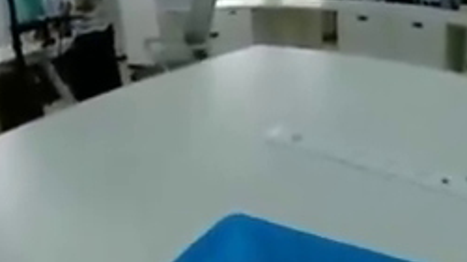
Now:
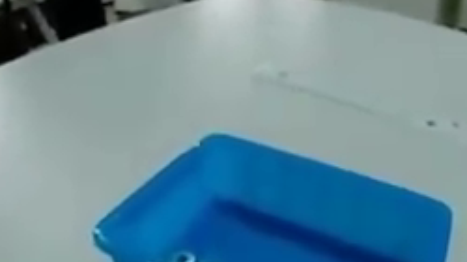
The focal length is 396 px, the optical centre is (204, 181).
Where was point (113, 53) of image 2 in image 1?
[127, 117]
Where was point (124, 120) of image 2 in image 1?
[141, 191]
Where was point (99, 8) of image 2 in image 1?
[113, 64]
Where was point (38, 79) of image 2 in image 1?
[54, 144]
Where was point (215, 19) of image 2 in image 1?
[227, 80]
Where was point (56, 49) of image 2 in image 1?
[72, 112]
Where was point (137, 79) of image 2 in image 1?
[152, 146]
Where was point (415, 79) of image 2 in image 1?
[428, 133]
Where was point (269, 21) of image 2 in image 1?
[281, 79]
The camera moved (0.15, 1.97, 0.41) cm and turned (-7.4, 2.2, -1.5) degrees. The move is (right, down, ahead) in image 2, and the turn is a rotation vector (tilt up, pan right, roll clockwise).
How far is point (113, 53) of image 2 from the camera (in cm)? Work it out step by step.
Match in image 1: (127, 117)
Lens distortion: too large to triangulate
Depth by eye ≈ 61.6 cm
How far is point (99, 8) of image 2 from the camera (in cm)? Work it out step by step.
Match in image 1: (113, 64)
Lens distortion: too large to triangulate
Depth by eye ≈ 207.2 cm
